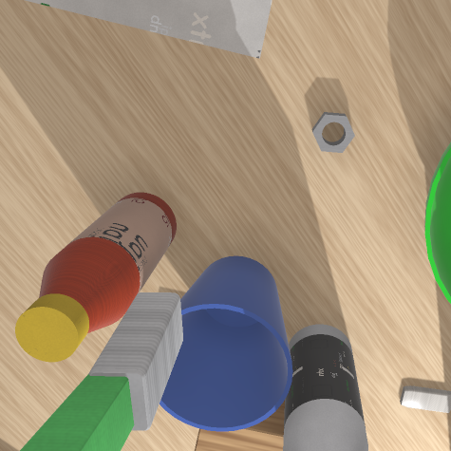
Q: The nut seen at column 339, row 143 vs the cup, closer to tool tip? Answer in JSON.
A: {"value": "nut"}
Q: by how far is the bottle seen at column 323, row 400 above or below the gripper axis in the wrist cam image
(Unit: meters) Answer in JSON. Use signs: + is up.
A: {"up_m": -0.158}
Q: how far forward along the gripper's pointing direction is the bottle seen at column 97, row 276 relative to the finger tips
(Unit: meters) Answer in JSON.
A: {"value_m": 0.129}
